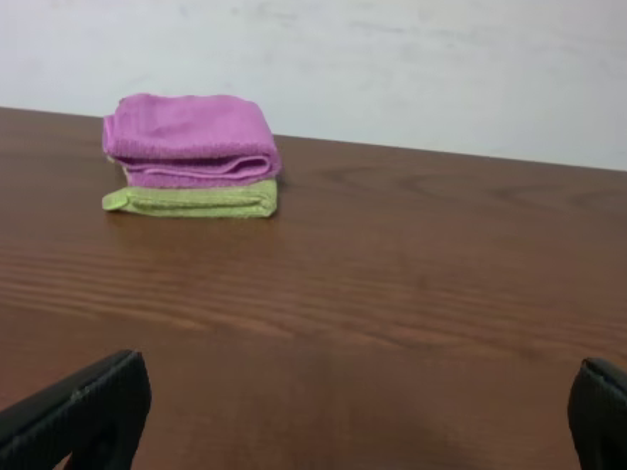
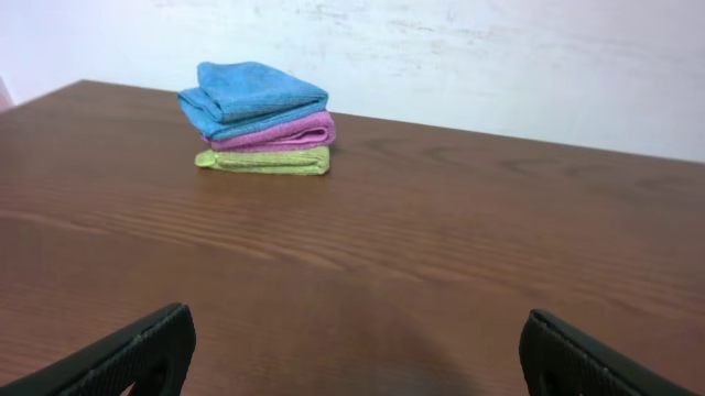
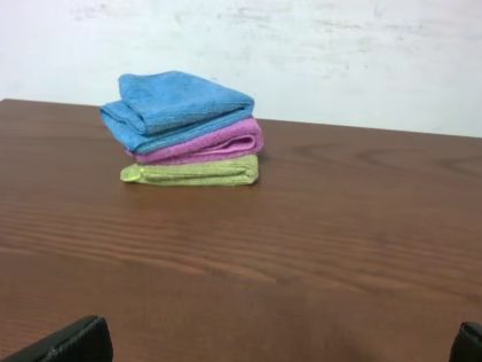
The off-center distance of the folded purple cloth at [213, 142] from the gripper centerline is 7.6 centimetres to the left.
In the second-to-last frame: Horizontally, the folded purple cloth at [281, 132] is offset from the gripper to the left.
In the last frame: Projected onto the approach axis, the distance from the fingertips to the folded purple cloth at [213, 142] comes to 34.9 centimetres.
